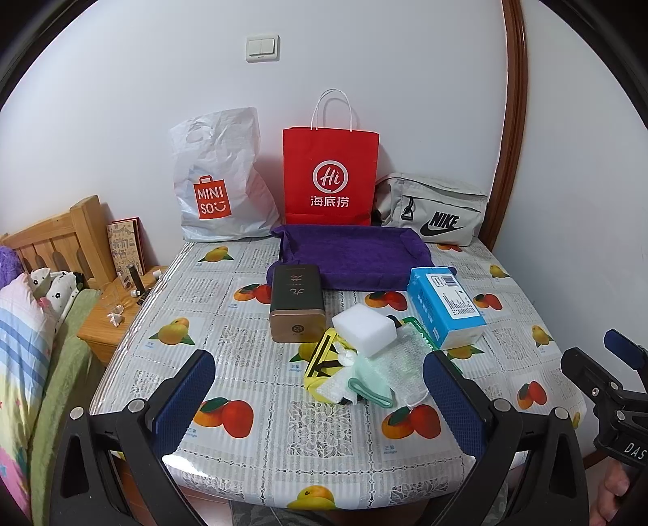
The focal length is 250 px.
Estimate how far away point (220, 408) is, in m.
0.278
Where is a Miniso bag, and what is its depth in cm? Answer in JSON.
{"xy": [215, 182], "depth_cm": 47.9}
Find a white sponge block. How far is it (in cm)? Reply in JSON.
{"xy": [365, 328], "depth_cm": 29.6}
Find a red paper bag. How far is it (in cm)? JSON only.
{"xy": [329, 178], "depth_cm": 57.0}
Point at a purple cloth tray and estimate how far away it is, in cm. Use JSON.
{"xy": [352, 253], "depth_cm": 58.1}
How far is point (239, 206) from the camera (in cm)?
52.5
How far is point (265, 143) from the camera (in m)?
0.613
